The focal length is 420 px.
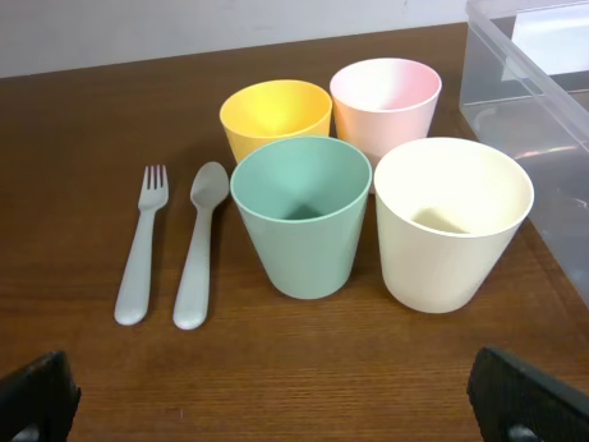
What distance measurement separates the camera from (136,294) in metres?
0.28

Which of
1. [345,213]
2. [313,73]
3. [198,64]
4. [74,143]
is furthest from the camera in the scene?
[198,64]

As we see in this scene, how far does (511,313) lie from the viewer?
25.3 centimetres

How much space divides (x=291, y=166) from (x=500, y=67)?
0.17 metres

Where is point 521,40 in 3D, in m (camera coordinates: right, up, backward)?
(0.196, 0.156, -0.365)

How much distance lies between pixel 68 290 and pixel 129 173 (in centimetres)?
13.8

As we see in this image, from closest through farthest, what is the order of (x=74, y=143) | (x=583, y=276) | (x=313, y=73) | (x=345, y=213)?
(x=345, y=213) < (x=583, y=276) < (x=74, y=143) < (x=313, y=73)

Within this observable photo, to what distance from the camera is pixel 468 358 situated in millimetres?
236

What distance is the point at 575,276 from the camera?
10.16 inches

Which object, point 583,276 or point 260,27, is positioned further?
point 260,27

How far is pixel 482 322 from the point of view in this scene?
25.1 cm

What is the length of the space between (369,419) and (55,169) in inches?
14.85

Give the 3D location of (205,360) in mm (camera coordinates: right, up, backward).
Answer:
(-55, -85, -249)

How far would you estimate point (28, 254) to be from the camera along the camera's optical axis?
32.7cm

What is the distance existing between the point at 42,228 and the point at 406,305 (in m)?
0.30

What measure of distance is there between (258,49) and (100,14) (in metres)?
0.22

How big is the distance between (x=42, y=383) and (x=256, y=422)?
0.534ft

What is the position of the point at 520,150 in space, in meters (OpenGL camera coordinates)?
(0.159, 0.050, -0.298)

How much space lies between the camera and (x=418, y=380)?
0.753ft

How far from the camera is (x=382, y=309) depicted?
263mm

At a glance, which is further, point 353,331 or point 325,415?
point 353,331

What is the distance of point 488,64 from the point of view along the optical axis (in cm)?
32.2

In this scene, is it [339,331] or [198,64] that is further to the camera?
[198,64]
